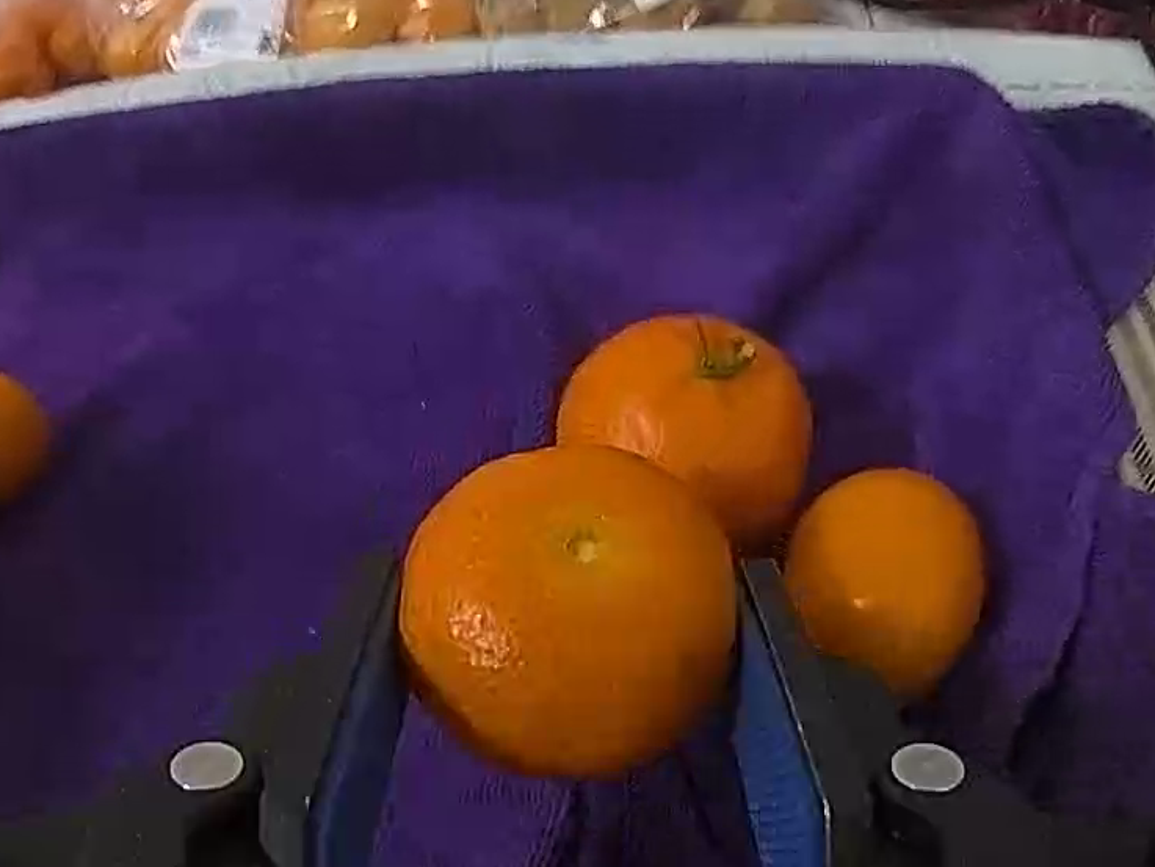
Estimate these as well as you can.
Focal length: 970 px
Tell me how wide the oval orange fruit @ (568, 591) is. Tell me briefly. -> 3.7 centimetres
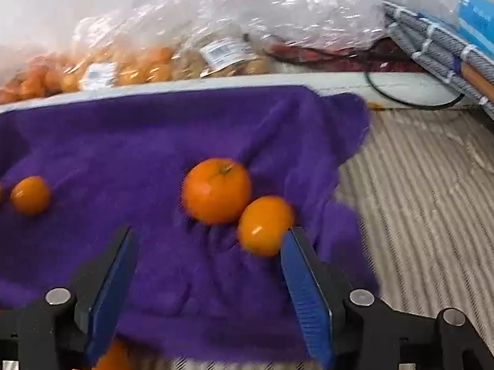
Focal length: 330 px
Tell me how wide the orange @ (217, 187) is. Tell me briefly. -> 4.2 centimetres
